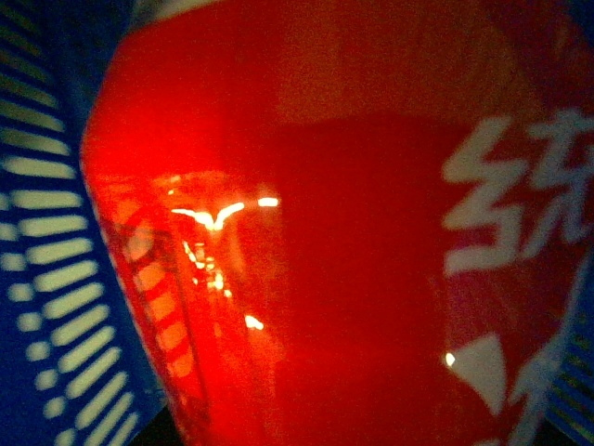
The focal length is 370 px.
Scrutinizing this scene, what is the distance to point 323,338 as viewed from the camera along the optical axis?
10.4cm

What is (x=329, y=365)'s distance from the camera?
94 mm

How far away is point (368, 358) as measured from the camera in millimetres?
95
